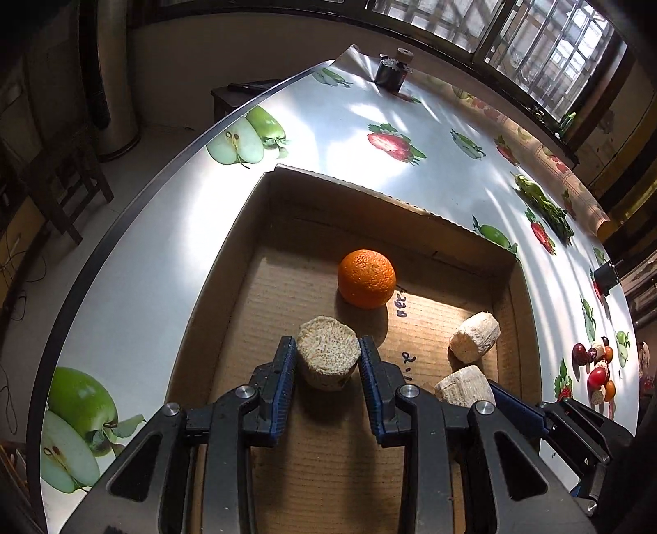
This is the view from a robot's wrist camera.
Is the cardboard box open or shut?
Open at the top
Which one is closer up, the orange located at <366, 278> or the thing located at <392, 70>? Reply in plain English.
The orange, by the look of it.
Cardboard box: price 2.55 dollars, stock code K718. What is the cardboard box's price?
The cardboard box's price is 2.55 dollars.
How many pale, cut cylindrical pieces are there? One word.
Three
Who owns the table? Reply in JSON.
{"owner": null, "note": "can't tell from the photo"}
